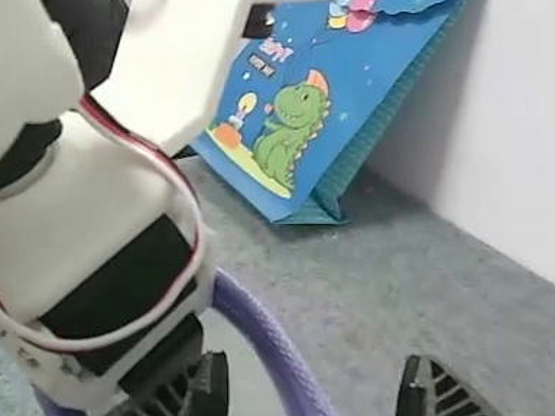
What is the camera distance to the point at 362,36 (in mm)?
546

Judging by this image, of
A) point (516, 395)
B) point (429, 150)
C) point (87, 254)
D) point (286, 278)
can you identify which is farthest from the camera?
point (429, 150)

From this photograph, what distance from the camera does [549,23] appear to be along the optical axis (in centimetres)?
47.6

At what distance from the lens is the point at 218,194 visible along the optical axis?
1.955 ft

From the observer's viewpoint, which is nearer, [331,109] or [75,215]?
[75,215]

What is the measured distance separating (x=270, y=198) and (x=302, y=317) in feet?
0.415

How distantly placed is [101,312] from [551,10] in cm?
44.0

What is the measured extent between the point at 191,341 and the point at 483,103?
44.4 cm

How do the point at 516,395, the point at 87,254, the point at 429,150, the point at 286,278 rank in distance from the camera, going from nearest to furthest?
1. the point at 87,254
2. the point at 516,395
3. the point at 286,278
4. the point at 429,150

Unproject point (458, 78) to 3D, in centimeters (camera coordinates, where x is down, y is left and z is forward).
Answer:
(-10.8, -15.2, 55.3)

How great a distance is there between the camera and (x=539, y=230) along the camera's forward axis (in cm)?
51.6

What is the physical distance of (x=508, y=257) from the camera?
537 millimetres

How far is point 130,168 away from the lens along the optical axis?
14.4 cm

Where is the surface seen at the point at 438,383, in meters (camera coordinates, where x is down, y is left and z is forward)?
(0.031, -0.028, 0.112)

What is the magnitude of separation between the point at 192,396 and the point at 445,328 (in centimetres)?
36.7

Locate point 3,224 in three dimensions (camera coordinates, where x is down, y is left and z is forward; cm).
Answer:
(0.3, 5.6, 13.5)

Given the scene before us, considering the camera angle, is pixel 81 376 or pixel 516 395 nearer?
pixel 81 376

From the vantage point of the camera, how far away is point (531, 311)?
47.7 centimetres

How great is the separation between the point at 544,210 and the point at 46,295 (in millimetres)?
455

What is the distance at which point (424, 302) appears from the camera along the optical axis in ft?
1.566

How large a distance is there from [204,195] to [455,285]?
0.775 ft

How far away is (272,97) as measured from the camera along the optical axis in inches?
23.19

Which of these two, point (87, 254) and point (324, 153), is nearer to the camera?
point (87, 254)
